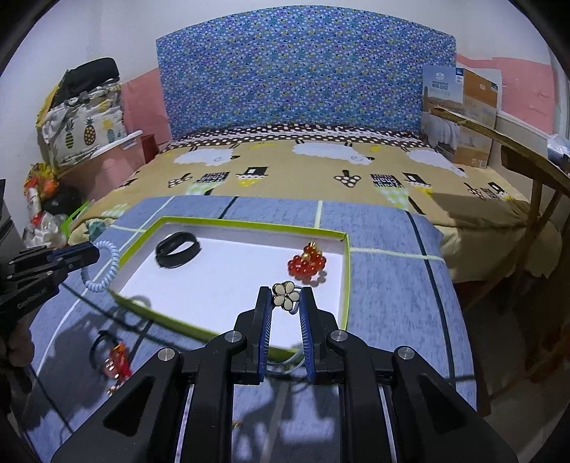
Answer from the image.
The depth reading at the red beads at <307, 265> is 23.2 cm.
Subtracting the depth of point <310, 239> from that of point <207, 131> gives 99.5 cm.
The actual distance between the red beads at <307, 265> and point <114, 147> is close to 111.7 cm.
